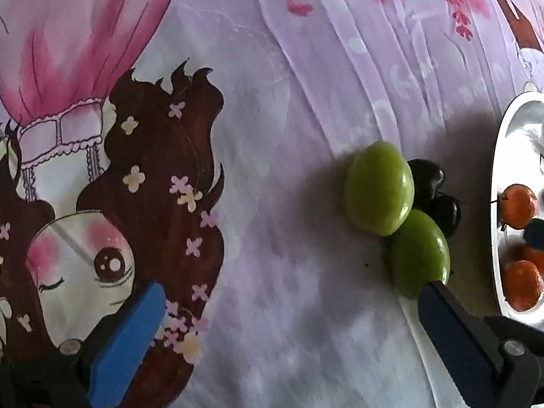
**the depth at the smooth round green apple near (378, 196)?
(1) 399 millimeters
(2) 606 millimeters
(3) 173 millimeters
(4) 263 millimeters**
(3) 173 millimeters

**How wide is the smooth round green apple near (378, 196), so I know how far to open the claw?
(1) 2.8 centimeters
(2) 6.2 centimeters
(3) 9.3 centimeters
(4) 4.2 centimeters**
(4) 4.2 centimeters

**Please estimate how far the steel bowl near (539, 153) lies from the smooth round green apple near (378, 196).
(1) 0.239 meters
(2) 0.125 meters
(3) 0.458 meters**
(1) 0.239 meters

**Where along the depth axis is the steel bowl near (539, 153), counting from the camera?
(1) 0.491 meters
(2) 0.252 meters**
(2) 0.252 meters

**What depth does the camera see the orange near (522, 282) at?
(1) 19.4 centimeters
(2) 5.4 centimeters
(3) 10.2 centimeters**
(1) 19.4 centimeters

